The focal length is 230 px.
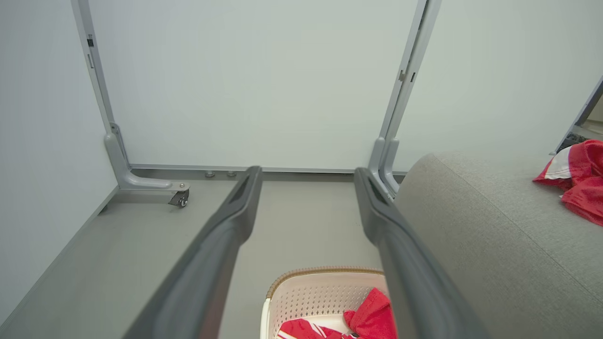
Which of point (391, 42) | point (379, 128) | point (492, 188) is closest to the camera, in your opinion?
point (492, 188)

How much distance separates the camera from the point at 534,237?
0.369 meters

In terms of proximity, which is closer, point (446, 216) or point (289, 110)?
point (446, 216)

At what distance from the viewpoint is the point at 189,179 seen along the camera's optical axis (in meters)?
0.923

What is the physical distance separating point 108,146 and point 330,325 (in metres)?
0.749

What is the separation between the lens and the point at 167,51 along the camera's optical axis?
0.663 meters

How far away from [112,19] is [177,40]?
170 millimetres

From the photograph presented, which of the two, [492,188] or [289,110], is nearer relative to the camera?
[492,188]

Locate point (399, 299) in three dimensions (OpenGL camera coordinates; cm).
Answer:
(2.7, -3.7, -6.2)

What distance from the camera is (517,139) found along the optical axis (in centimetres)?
103.7

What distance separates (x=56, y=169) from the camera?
1.565ft

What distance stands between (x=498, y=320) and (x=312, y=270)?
0.333 m

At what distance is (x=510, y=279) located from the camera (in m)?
0.367

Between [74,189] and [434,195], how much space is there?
869mm

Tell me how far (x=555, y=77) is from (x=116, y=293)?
168.7cm

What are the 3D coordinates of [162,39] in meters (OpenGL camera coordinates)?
(-0.398, 0.352, -0.646)

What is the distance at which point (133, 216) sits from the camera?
723 mm

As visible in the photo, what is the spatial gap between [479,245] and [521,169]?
0.246 m

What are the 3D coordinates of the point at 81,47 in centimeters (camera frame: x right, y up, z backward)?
(-52.6, 27.4, -52.2)

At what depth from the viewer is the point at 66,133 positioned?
49.9cm

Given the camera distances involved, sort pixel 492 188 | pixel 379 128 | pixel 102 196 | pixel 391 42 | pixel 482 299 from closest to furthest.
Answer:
pixel 482 299, pixel 492 188, pixel 102 196, pixel 391 42, pixel 379 128

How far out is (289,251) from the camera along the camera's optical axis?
2.247ft
